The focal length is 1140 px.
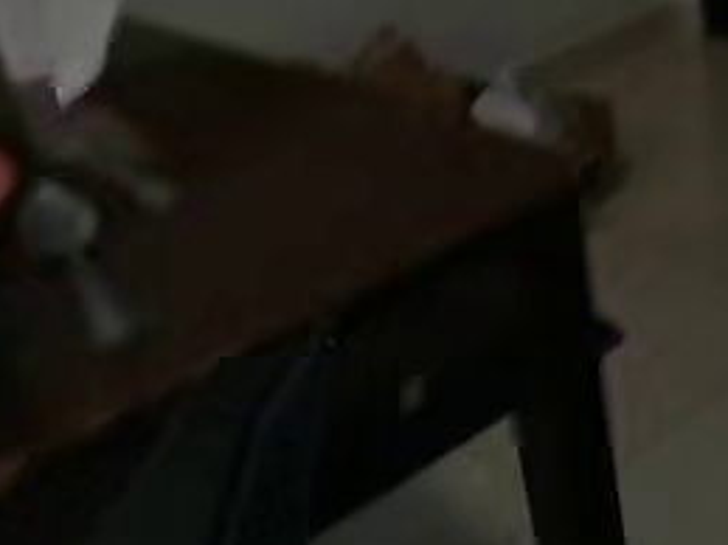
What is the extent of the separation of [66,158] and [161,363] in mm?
316

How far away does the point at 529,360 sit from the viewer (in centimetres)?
62.0

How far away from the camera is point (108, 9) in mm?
874

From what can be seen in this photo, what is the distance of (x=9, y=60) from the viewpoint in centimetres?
96.7

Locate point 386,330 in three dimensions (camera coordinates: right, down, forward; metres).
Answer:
(0.011, 0.026, 0.526)

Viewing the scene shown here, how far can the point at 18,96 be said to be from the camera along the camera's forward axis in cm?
91.9

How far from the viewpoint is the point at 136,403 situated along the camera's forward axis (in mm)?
459

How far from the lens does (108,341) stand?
50.6 cm

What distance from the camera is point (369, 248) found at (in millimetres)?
534

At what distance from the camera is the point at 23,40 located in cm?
95.8

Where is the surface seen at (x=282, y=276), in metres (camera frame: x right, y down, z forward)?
(-0.035, 0.002, 0.527)

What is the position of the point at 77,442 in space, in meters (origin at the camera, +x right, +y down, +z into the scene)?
(-0.106, 0.064, 0.450)

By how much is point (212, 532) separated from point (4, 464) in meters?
0.38

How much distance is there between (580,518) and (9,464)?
361 mm

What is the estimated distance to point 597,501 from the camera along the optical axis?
678mm
